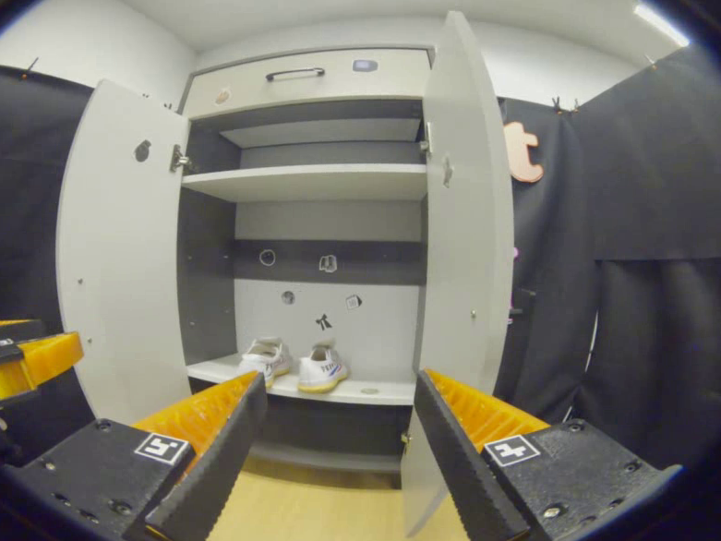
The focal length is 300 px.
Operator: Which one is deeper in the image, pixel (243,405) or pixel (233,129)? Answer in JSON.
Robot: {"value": "pixel (233,129)"}
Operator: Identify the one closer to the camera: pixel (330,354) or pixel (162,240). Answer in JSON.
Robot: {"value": "pixel (162,240)"}
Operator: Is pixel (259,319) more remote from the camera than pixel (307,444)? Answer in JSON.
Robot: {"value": true}
